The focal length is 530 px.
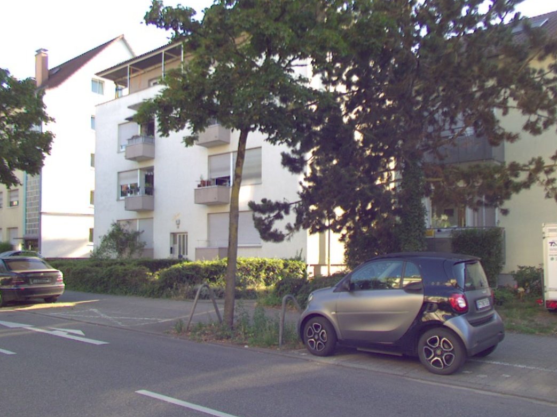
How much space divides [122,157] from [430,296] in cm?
2701

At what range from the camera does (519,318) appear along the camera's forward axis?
444 inches

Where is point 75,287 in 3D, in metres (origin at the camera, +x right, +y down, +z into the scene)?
(-7.82, 2.93, 20.02)

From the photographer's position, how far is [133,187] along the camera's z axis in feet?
112

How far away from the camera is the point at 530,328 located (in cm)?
1012

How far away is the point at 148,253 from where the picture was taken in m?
28.5

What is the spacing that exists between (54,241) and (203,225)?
1566 cm

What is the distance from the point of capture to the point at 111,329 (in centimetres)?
1098

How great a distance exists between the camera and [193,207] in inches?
1062

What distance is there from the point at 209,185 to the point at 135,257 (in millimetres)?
6280

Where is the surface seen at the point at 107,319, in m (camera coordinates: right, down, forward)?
(-4.02, 2.55, 12.28)

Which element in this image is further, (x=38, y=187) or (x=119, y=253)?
(x=38, y=187)

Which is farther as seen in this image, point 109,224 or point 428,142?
point 109,224

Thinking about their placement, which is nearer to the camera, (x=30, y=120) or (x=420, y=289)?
(x=420, y=289)

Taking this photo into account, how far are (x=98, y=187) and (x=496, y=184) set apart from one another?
26.0 meters

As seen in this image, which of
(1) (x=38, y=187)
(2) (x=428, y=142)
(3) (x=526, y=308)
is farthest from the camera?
(1) (x=38, y=187)

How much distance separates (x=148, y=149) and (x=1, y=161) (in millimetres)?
12447

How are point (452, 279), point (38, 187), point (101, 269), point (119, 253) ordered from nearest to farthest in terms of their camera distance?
point (452, 279)
point (101, 269)
point (119, 253)
point (38, 187)

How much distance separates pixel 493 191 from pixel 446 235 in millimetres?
6473

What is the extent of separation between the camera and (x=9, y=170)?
20335mm

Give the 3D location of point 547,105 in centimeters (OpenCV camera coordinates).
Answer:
(548, -204, 1125)

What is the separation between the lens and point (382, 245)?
54.4ft

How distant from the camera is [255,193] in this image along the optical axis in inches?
958
